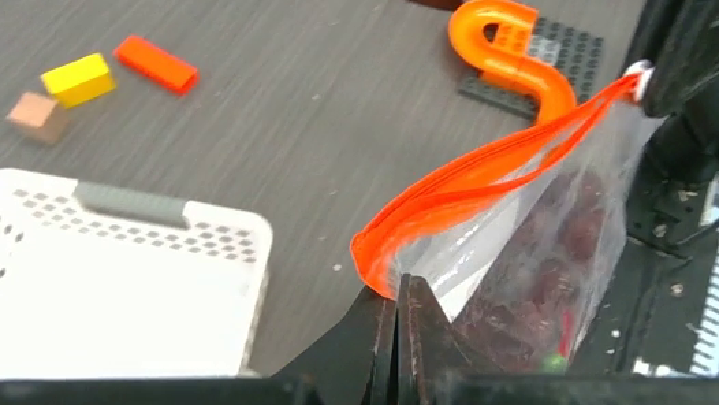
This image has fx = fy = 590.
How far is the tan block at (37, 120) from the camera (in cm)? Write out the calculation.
Physical span ≈ 3.9 cm
Opposite edges: (27, 136), (52, 99)
Span in pixels = √((52 - 27)² + (136 - 99)²) = 45 px
Distance from the camera = focal length × physical span / span in pixels = 590 × 3.9 / 45 = 51.1 cm
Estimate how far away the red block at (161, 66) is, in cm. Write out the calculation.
Physical span ≈ 8.1 cm
Opposite edges: (121, 44), (193, 84)
Span in pixels = √((193 - 121)² + (84 - 44)²) = 82 px
Distance from the camera = focal length × physical span / span in pixels = 590 × 8.1 / 82 = 58.3 cm
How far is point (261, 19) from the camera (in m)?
0.604
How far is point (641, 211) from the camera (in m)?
0.544
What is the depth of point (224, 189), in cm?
51.8
